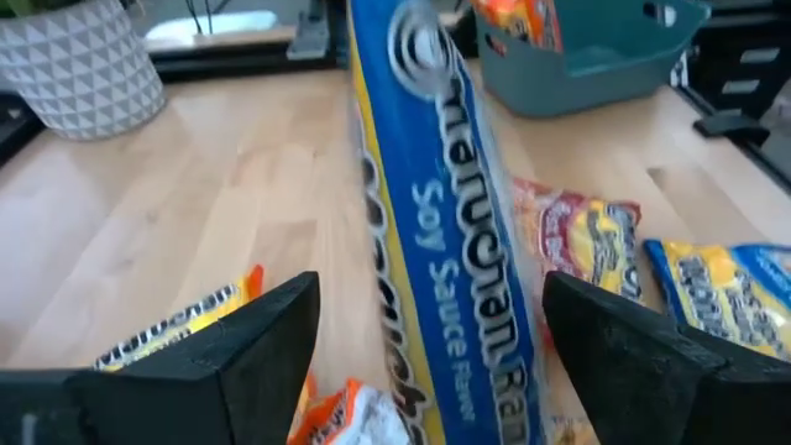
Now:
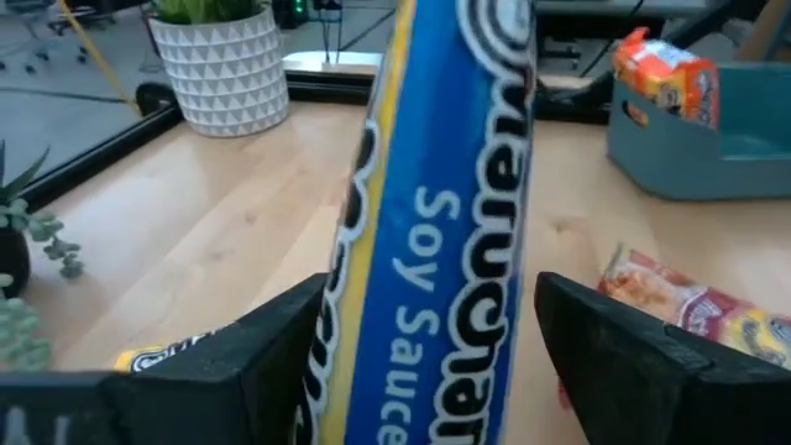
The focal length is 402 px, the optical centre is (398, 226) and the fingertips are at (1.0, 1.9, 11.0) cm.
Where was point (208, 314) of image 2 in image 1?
[130, 324]
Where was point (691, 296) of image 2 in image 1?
[549, 201]
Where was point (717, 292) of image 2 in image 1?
[569, 192]
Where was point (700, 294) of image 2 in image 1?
[555, 198]
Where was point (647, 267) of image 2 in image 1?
[520, 187]
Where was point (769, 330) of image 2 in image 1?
[606, 215]
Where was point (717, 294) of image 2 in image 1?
[569, 195]
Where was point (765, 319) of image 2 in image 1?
[604, 206]
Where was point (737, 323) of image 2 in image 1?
[582, 216]
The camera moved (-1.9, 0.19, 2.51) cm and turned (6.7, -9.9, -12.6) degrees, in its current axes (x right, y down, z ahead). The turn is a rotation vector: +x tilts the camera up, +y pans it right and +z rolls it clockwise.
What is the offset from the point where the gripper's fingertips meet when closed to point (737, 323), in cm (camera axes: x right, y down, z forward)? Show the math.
In image 1: (582, 216)
Lens distortion: small
Corrected for the turn = (582, 216) rotated by (-6.7, 9.9, 12.6) degrees = (668, 318)
Parallax in x = 668 - 737 = -69 px
Pixels from centre = 668 - 398 = 270 px
Depth = (focal length · move right - pixels from centre · move ahead) / parallax = (402 · (-1.9) - 270 · 2.51) / (-69) = (-763.8 - 677.7) / (-69) = -1441.5 / (-69) = 20.9 cm
Right of the camera ≈ 17.9 cm
Down from the camera ≈ 5.1 cm
From the fingertips = (right, down, depth) - fingertips = (17.9, 5.1, 20.9) - (1.0, 1.9, 11.0) = (16.9, 3.2, 9.9) cm
Between the fingers? no
